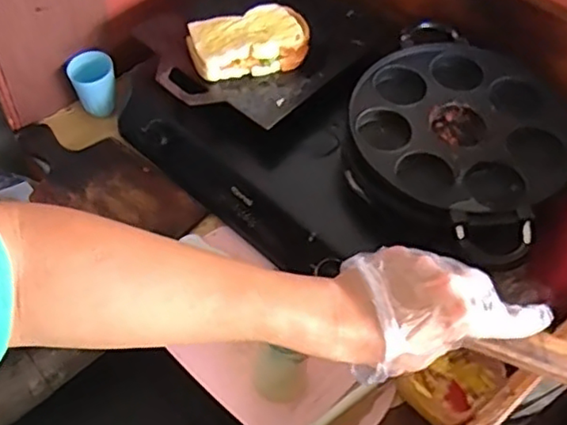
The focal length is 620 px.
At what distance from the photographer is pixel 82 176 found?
0.961 metres

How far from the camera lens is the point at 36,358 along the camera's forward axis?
1.312 metres

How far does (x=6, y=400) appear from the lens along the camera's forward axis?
1.312 m

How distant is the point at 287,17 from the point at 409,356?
62.5 cm

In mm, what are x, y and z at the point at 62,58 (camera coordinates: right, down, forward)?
(-375, -262, 1012)

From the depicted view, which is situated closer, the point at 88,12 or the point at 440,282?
the point at 440,282

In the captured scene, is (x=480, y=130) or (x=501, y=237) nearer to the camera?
(x=501, y=237)

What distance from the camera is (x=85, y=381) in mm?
1533

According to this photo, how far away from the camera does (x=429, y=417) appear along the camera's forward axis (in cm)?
76.5

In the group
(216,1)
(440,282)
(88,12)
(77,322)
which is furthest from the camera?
(216,1)

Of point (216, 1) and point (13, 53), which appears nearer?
point (13, 53)

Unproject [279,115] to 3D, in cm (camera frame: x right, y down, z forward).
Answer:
(-0.8, -13.5, 87.7)

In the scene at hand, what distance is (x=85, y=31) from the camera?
1016 millimetres

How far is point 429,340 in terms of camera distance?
0.468 meters

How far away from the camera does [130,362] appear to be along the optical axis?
1.547 metres

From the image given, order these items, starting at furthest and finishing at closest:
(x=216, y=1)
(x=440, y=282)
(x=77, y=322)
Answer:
(x=216, y=1), (x=440, y=282), (x=77, y=322)

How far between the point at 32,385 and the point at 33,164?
23.93 inches

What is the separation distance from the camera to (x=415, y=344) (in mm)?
468

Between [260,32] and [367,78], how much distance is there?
172 mm

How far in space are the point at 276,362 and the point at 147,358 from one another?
0.924m

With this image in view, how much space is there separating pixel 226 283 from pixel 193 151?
0.566 meters

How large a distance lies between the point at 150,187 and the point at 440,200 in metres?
0.434

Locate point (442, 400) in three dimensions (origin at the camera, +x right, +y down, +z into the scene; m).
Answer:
(0.185, 0.224, 0.788)
